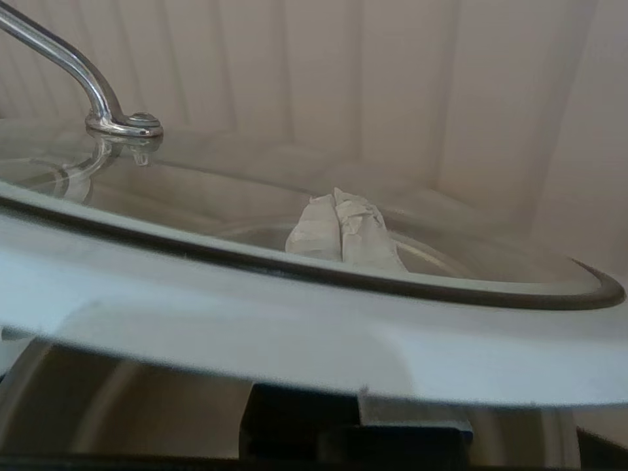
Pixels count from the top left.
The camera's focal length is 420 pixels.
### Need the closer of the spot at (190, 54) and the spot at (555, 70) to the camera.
the spot at (555, 70)

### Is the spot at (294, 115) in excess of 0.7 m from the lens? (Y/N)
N

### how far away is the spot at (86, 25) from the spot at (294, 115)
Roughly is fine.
roughly 0.29 m

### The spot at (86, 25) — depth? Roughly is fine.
roughly 0.48 m

